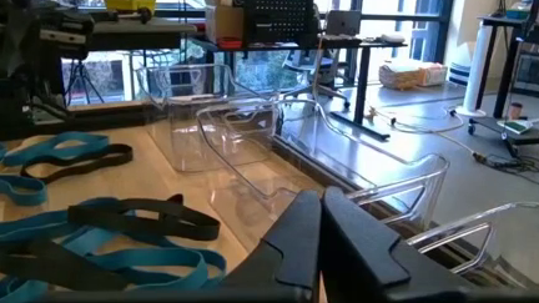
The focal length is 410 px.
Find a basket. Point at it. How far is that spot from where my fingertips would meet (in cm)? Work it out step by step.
Where the fingertips would meet: pixel (323, 205), depth ≈ 10.9 cm
Basket: pixel (120, 0), depth ≈ 129.8 cm
Forward = object depth - fingertip depth = 129.8 - 10.9 = 118.9 cm
Right of the fingertips ≈ -53.8 cm
Down from the fingertips ≈ -45.7 cm
Straight-line distance = √(forward² + right² + down²) = √(118.9² + (-53.8)² + (-45.7)²) = 138.3 cm
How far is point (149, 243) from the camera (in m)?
0.392
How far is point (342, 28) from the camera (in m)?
3.044
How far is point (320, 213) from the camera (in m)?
0.087
